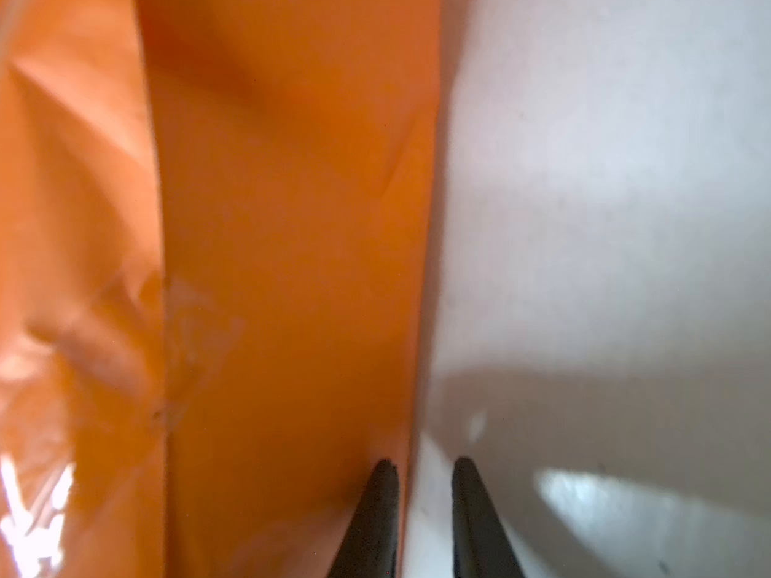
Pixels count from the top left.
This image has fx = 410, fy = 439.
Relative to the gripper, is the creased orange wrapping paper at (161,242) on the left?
yes
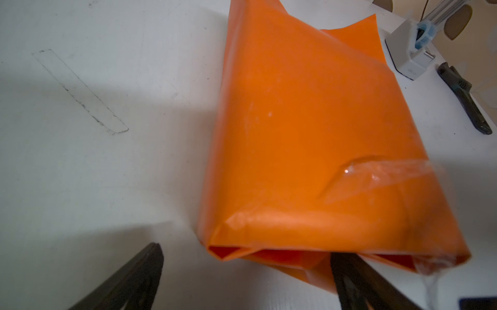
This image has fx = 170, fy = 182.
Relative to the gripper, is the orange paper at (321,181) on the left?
no
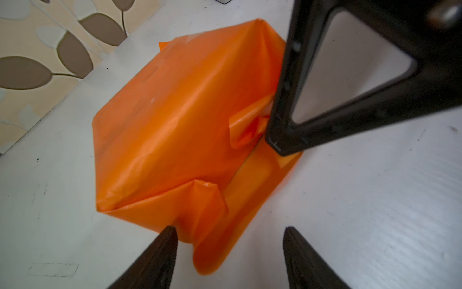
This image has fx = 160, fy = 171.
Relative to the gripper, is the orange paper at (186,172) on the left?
yes
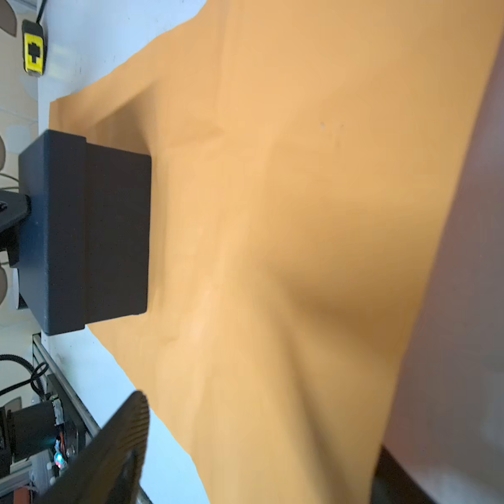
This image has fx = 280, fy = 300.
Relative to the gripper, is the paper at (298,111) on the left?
no
